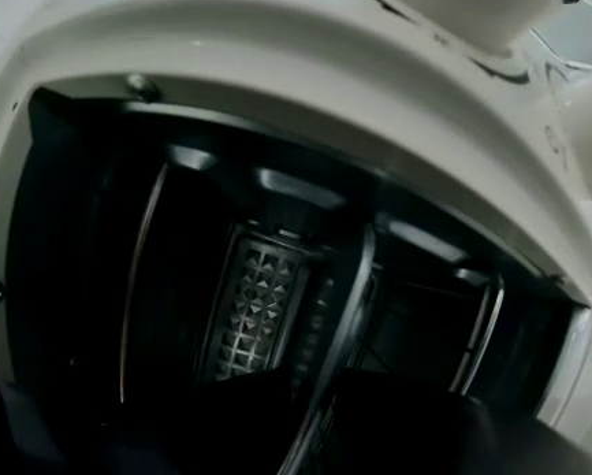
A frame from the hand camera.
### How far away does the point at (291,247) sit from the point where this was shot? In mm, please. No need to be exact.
Approx. 278 millimetres

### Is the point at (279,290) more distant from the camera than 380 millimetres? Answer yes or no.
No

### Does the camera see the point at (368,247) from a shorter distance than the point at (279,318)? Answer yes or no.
Yes

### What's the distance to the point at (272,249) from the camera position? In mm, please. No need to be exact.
Approx. 281 millimetres

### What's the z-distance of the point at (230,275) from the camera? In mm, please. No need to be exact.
Approx. 276 millimetres

